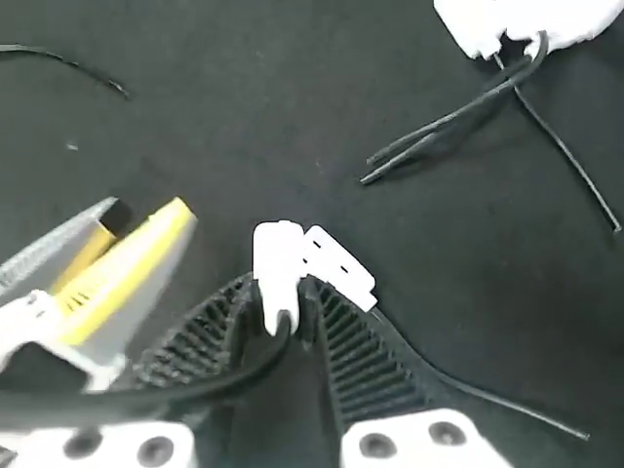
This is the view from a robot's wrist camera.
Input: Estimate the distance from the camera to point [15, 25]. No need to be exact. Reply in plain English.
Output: It's about 37 centimetres away.
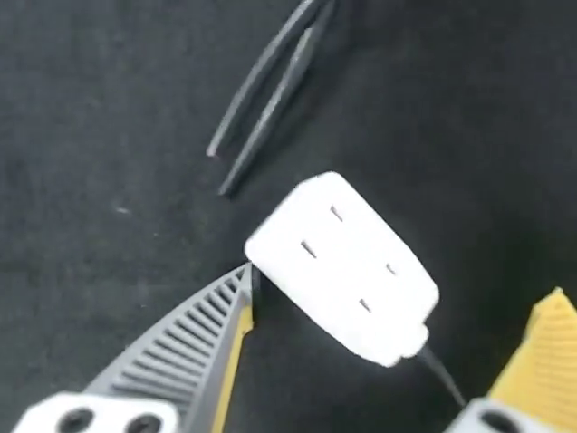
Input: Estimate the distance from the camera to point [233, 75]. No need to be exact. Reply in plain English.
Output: It's about 12 centimetres away.
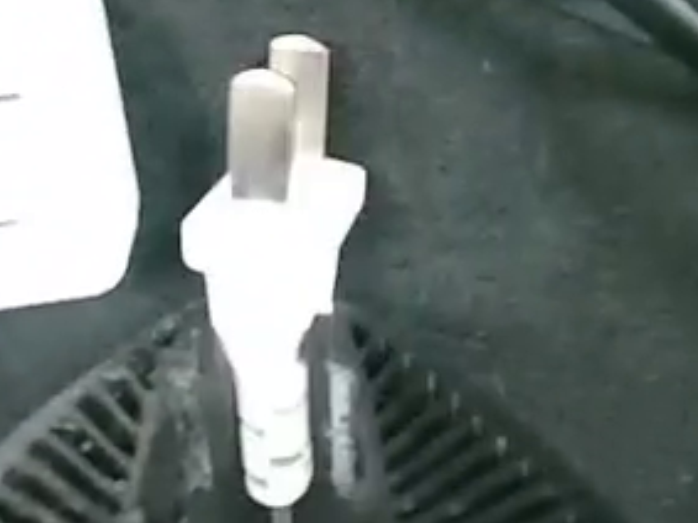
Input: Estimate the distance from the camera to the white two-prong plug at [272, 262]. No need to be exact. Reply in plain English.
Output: It's about 11 centimetres away.
